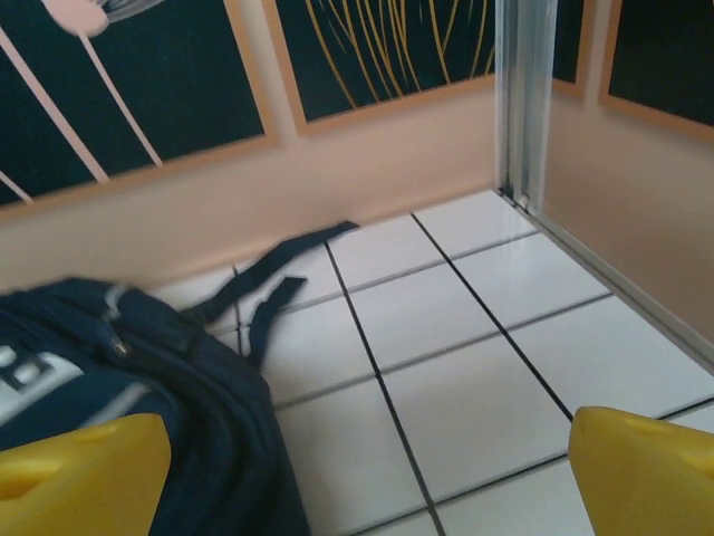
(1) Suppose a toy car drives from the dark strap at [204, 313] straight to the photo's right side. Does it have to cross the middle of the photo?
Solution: Yes.
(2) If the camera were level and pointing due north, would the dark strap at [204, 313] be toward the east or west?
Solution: West.
